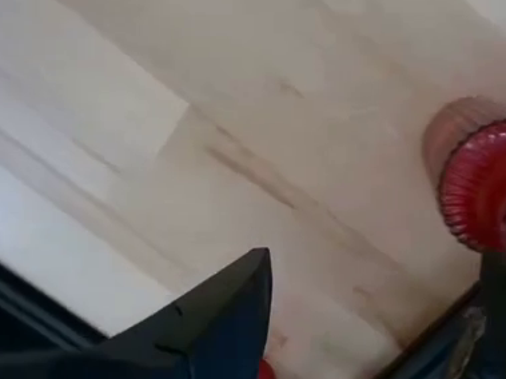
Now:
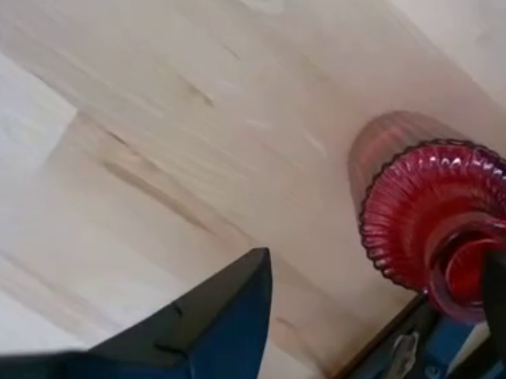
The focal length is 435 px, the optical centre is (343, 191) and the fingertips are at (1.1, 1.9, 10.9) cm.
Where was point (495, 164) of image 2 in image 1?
out of view
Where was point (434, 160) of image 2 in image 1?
[504, 137]
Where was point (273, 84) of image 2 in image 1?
[356, 77]
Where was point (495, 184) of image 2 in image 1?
out of view
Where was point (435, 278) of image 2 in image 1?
out of view
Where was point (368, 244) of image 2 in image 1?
[446, 212]
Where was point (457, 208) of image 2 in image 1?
out of view
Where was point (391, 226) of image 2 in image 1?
[467, 195]
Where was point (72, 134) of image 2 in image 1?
[184, 125]
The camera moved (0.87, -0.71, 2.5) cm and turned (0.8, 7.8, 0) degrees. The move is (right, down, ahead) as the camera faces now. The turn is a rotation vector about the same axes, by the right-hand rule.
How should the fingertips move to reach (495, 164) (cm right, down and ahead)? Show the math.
Same point in image 1: out of view, so can't triangulate
Depth ≈ 13.8 cm
Right of the camera = (x - centre x) × depth / focal length = (495 - 343) × 13.8 / 435 = 4.8 cm
Down from the camera = (y - centre y) × depth / focal length = (164 - 191) × 13.8 / 435 = -0.9 cm
From the fingertips = (right, down, depth) - fingertips = (4.8, -0.9, 13.8) - (1.1, 1.9, 10.9) = (3.7, -2.8, 2.9) cm
If I closed now, would that point be between the fingertips? no
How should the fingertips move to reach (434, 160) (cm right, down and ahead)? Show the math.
Same point in image 1: (504, 137)
Lens distortion: small
Without the rotation = (504, 137) rotated by (-0.8, -7.8, 0) degrees = (439, 145)
Parallax in y = 145 - 160 = -15 px
Pixels from centre = 145 - 191 = -46 px
Depth = (focal length × move down - pixels from centre × move ahead) / parallax = (435 × (-0.71) - (-46) × 2.5) / (-15) = (-308.85 - (-115)) / (-15) = -193.85 / (-15) = 12.9 cm
Right of the camera = (x - centre x) × depth / focal length = (434 - 343) × 12.9 / 435 = 2.7 cm
Down from the camera = (y - centre y) × depth / focal length = (160 - 191) × 12.9 / 435 = -0.9 cm
From the fingertips = (right, down, depth) - fingertips = (2.7, -0.9, 12.9) - (1.1, 1.9, 10.9) = (1.6, -2.8, 2.0) cm
If I closed now, would that point be between the fingertips? no
